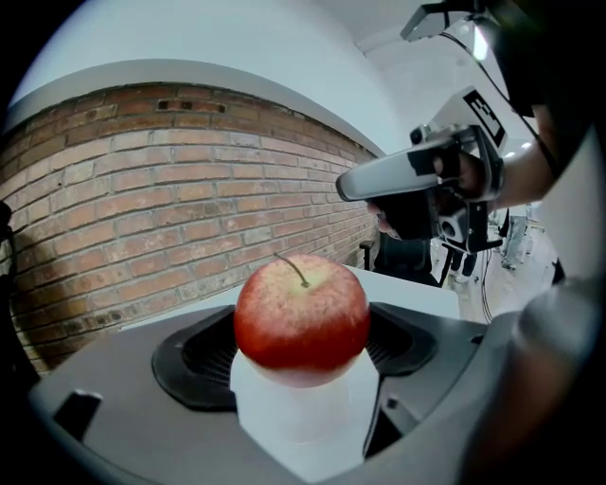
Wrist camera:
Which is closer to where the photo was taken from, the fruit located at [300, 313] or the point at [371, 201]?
fruit located at [300, 313]
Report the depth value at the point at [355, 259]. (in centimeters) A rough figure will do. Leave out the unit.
108
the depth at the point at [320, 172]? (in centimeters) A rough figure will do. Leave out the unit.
69
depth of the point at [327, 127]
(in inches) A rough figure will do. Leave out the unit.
27
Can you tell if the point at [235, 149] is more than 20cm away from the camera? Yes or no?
yes
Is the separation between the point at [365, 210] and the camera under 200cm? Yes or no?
yes
